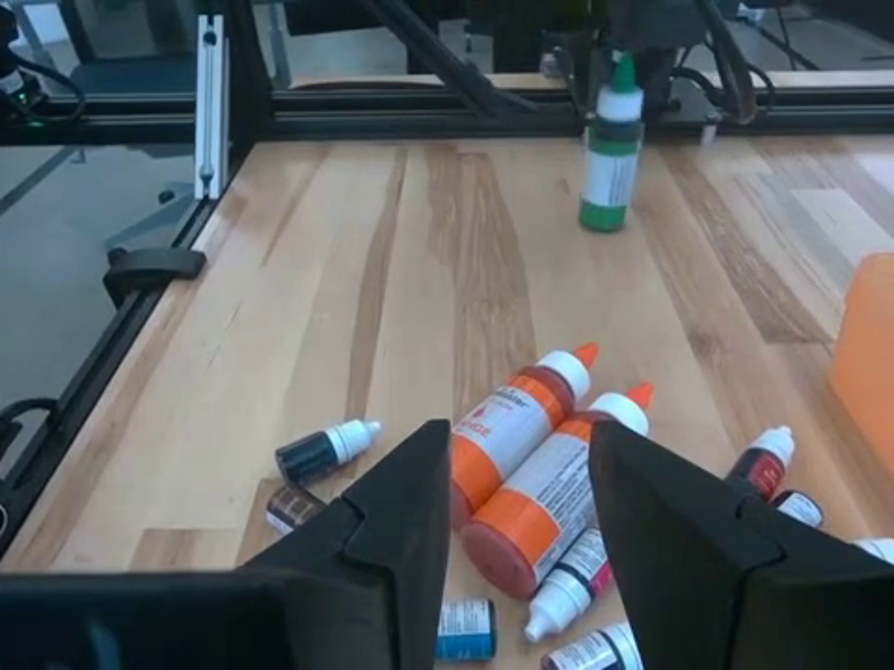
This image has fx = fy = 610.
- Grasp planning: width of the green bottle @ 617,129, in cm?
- about 3.5 centimeters
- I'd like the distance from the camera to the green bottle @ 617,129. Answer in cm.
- about 38.7 centimeters
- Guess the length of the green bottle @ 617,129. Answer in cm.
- about 11.8 centimeters
